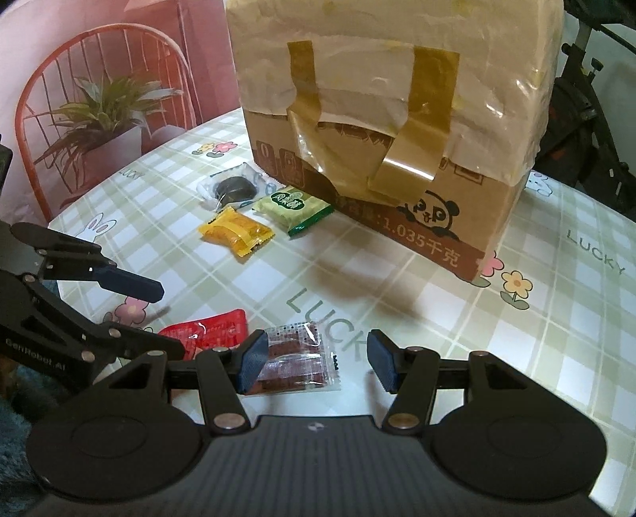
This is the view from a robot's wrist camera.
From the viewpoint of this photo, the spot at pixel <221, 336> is 19.4 centimetres away.
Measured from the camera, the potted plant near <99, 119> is 42.0 centimetres away.
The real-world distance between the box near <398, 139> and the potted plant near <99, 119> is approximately 58.5 centimetres.
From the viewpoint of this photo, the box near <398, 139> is 14.7 centimetres away.
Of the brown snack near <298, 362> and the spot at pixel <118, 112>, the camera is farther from the spot at pixel <118, 112>.
